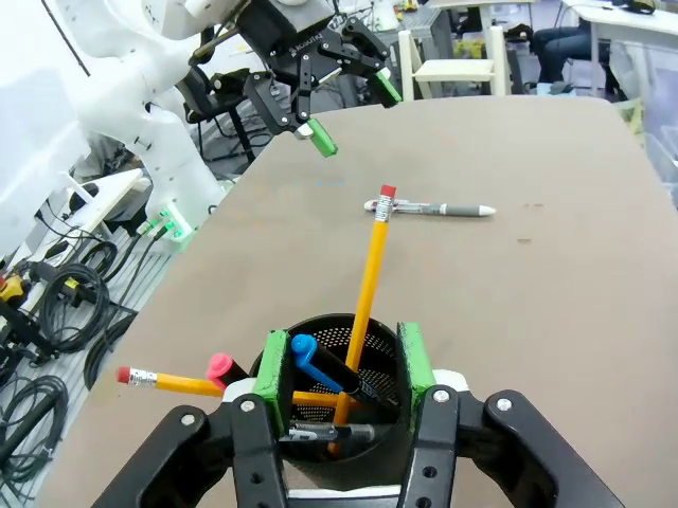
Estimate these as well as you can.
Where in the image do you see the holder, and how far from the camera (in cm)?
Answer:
<342, 337>, 21 cm
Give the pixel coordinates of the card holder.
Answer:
can't see any card holder
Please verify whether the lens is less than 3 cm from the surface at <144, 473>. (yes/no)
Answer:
no
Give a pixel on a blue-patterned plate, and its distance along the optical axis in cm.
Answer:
blue-patterned plate not found
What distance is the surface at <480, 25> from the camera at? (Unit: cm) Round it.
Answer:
334
